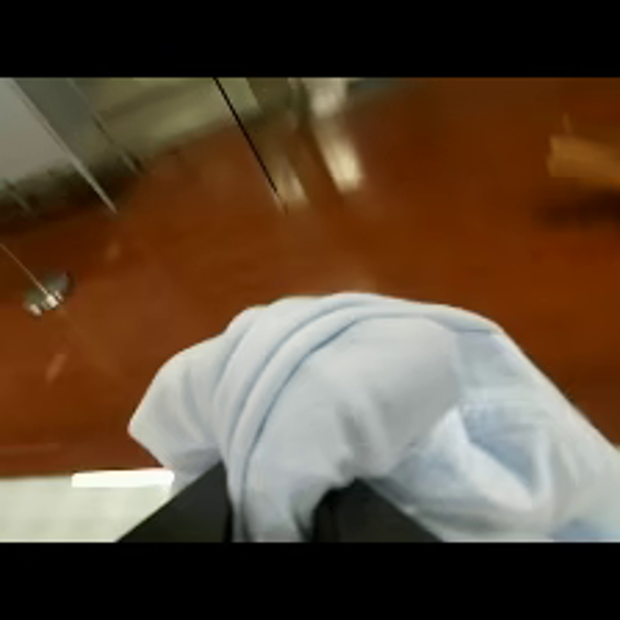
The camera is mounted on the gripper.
> Estimate, in the real 3D scene, the distance from the spot at (98, 505) to the spot at (62, 488).
About 0.076 metres.
> What's the z-distance of the spot at (62, 482) from the camera?
About 0.839 metres.
> What is the true 3D distance from the spot at (62, 482) to the spot at (65, 485)?
About 0.009 metres.
> distance camera the spot at (70, 488)
About 0.826 metres.
